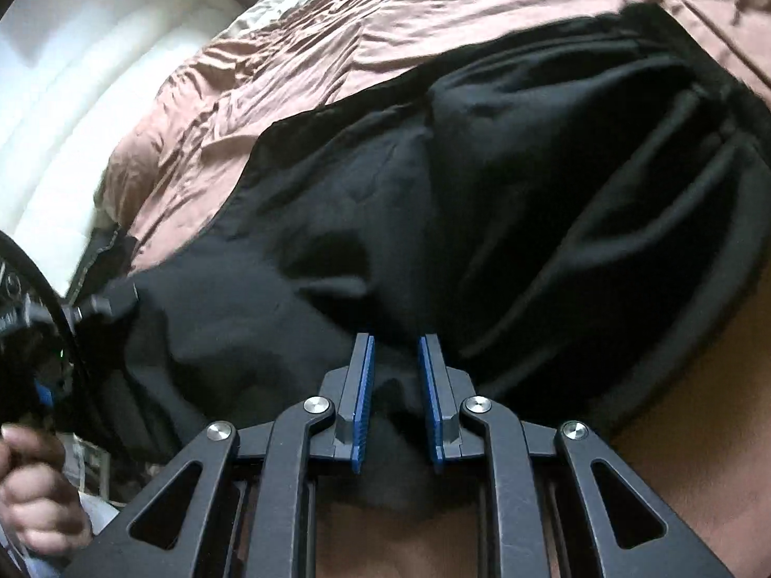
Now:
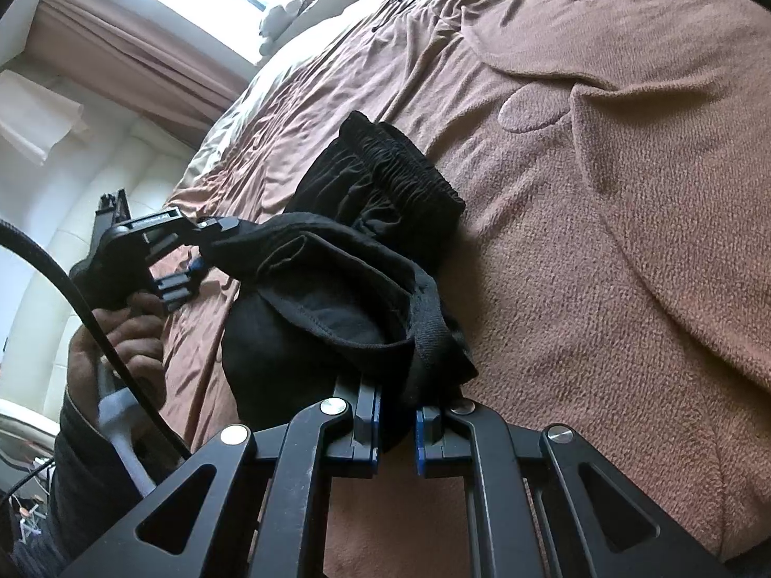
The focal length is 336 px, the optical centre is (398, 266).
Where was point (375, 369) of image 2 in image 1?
moved
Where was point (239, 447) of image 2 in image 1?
on the gripper
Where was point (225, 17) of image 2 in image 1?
out of view
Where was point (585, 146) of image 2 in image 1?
out of view
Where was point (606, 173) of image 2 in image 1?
out of view
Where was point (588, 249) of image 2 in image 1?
out of view
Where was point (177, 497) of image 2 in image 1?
on the gripper
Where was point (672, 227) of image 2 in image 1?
out of view
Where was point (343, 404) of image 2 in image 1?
on the gripper
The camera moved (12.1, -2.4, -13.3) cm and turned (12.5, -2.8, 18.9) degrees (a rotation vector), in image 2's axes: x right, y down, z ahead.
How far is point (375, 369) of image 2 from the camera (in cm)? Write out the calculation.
Match in image 1: it moved, so can't triangulate
Estimated depth ≈ 10.6 cm
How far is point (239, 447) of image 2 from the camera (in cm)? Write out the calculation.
Match in image 1: it moves with the camera, so can't triangulate
Estimated depth ≈ 6.6 cm
